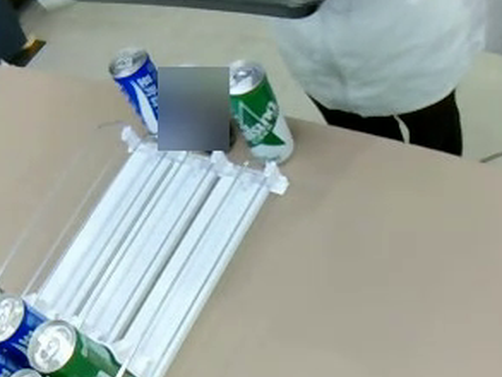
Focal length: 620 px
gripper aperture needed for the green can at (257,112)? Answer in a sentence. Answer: The physical width of the green can at (257,112) comes out to 5.0 cm.
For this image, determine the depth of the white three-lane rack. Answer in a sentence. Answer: The white three-lane rack lies at roughly 71.6 cm from the camera.
